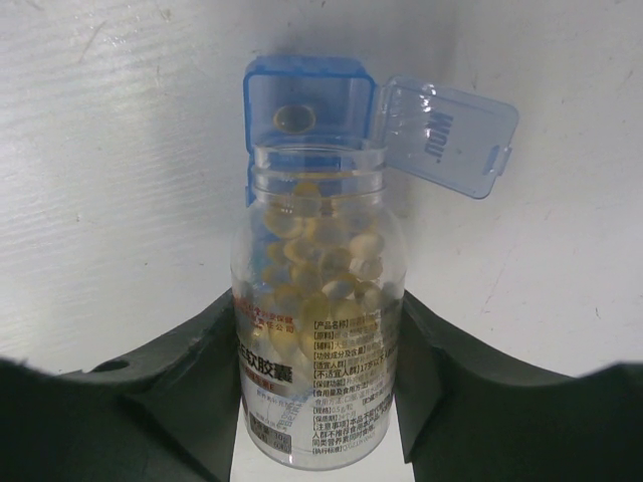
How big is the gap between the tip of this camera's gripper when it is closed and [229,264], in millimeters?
52

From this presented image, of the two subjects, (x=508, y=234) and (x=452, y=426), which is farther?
(x=508, y=234)

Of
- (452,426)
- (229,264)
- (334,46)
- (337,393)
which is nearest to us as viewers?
(452,426)

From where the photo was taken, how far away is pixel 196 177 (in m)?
0.149

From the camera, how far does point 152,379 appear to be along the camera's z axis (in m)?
0.062

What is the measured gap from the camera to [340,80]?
126 millimetres

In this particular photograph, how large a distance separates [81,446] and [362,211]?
7.1cm

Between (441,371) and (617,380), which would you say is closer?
(617,380)

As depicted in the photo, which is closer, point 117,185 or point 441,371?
point 441,371

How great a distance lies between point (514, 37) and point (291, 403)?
0.135m

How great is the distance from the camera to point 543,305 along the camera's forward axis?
0.224 meters

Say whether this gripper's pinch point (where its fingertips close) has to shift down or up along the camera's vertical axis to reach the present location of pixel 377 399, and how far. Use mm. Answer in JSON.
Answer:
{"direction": "down", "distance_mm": 26}

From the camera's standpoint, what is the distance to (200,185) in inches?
5.97

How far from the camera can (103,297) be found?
0.602 ft

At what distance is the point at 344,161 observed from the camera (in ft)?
0.299

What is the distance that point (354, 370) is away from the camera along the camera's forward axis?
0.103m

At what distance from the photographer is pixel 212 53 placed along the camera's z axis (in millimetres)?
123

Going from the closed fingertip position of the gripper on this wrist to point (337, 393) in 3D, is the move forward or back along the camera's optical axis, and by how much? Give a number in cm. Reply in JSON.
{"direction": "back", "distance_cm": 4.6}

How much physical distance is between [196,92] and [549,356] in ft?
0.875

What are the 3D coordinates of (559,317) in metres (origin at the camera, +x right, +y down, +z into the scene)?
(0.142, 0.045, 0.234)

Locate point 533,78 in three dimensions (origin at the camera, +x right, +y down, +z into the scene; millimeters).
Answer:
(76, -59, 139)

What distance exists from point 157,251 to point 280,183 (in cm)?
10.0

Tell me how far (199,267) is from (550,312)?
0.199m

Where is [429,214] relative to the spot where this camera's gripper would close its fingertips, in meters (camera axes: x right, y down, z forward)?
(0.049, -0.031, 0.024)

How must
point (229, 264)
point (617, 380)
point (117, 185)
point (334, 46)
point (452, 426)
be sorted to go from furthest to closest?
point (229, 264)
point (117, 185)
point (334, 46)
point (452, 426)
point (617, 380)

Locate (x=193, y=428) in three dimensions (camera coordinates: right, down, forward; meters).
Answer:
(-0.026, 0.038, 0.079)

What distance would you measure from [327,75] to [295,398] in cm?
9.7
